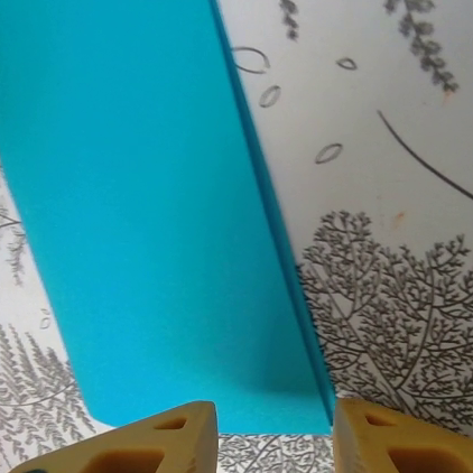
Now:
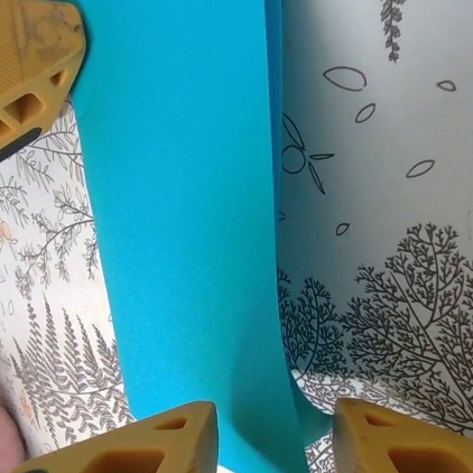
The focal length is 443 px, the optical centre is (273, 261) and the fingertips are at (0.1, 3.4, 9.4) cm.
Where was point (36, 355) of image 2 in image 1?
out of view
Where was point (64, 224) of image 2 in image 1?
out of view
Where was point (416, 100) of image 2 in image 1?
[318, 80]
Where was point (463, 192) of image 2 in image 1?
[372, 176]
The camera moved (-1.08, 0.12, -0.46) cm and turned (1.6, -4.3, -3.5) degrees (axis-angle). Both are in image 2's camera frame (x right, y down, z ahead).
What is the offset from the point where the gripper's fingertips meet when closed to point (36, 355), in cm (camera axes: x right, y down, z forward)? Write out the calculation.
Same point in image 1: out of view, so can't triangulate
Depth by eye ≈ 24.0 cm
Right of the camera ≈ -13.0 cm
Down from the camera ≈ 5.2 cm
Offset = (right, down, depth) − fingertips = (-13.0, 5.2, 24.0) − (0.1, 3.4, 9.4) = (-13.1, 1.8, 14.6) cm
Between the fingers? no
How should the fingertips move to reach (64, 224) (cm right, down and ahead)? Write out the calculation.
Same point in image 1: out of view, so can't triangulate
Depth by eye ≈ 17.7 cm
Right of the camera = (x − centre x) × depth / focal length = (64 − 273) × 17.7 / 443 = -8.4 cm
Down from the camera = (y − centre y) × depth / focal length = (224 − 261) × 17.7 / 443 = -1.5 cm
Offset = (right, down, depth) − fingertips = (-8.4, -1.5, 17.7) − (0.1, 3.4, 9.4) = (-8.5, -4.9, 8.3) cm
Between the fingers? no
